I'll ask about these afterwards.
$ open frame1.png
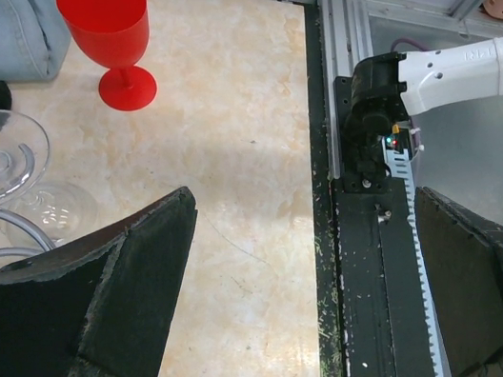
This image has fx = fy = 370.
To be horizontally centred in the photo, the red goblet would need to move right.
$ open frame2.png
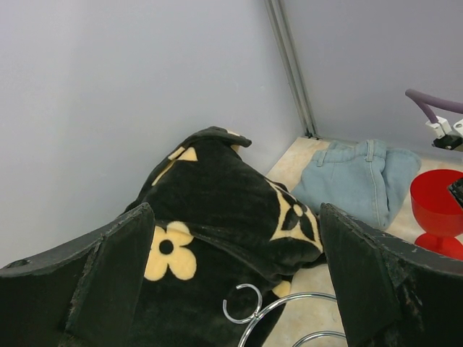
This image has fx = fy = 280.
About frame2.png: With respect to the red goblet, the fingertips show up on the left side of the frame.
